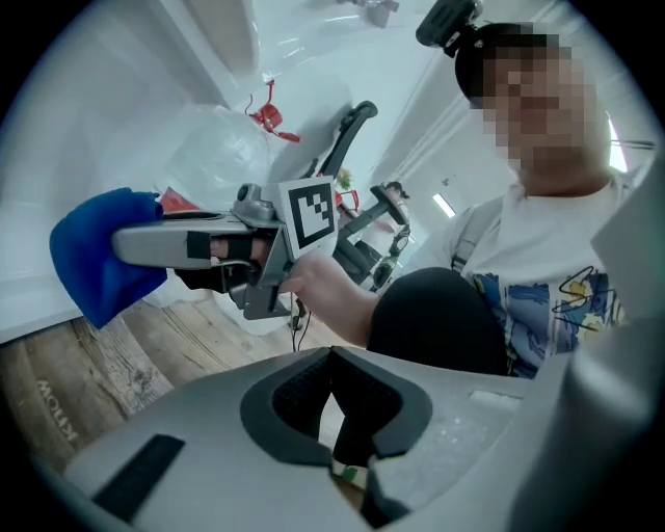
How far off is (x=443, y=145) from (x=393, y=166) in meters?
1.011

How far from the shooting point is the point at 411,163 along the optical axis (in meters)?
2.428

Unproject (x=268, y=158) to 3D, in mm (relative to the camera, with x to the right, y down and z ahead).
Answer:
(-141, -238, 291)

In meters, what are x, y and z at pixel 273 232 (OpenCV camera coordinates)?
(-0.048, -0.028, 0.122)

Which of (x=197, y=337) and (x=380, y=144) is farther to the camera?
(x=380, y=144)

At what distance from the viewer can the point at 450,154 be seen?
73.88 inches

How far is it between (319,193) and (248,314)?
146 millimetres

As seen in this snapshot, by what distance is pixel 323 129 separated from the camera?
2.431 feet

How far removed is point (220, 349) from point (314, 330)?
537mm

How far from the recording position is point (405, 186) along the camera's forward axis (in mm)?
2871

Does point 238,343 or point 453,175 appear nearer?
point 238,343

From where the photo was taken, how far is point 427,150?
2051 millimetres

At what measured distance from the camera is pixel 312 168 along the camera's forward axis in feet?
2.463

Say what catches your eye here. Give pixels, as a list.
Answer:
- cloth [95,261]

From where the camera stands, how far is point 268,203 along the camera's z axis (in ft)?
0.399

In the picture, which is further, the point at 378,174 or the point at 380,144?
the point at 378,174

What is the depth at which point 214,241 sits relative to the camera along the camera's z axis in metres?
0.102

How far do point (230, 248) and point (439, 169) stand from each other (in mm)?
3375
